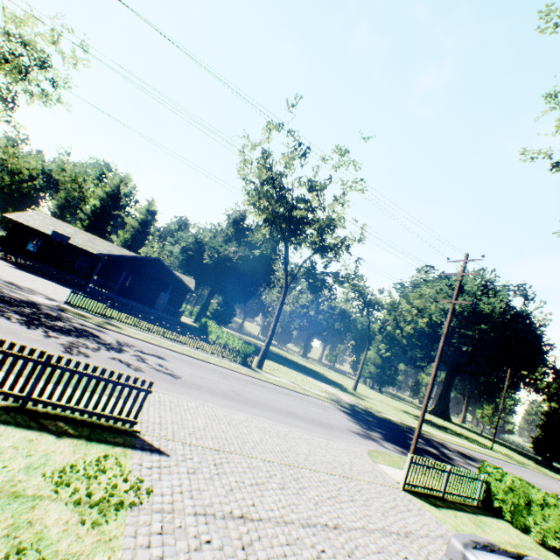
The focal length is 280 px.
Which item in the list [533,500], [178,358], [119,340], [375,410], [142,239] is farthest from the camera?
[142,239]

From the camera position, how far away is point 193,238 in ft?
177

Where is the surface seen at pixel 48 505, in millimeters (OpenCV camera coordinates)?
(-3497, 3404, 4230)

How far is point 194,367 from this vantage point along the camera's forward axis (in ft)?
55.9

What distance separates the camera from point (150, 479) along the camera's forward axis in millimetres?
5691

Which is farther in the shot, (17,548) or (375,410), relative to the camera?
(375,410)

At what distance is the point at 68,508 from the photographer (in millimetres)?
4305

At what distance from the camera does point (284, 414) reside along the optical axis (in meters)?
14.6

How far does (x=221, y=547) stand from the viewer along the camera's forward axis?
4746 millimetres

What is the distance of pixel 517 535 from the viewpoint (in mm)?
10898

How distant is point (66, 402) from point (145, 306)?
27.0 meters

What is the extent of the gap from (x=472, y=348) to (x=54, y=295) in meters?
64.1

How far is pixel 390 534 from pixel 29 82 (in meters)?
39.4

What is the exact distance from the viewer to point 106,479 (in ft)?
17.1

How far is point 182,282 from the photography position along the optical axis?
32969mm

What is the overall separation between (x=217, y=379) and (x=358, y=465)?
8.61m

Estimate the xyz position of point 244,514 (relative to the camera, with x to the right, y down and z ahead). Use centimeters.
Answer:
(-73, 485, 580)

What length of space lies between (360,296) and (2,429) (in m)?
49.5

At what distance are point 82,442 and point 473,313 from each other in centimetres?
6819

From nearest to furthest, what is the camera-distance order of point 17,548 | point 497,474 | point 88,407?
point 17,548 < point 88,407 < point 497,474

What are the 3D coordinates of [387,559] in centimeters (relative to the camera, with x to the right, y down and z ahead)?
(238, 621, 621)

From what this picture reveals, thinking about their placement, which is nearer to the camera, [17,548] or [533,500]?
[17,548]

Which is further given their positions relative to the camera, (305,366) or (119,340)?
(305,366)
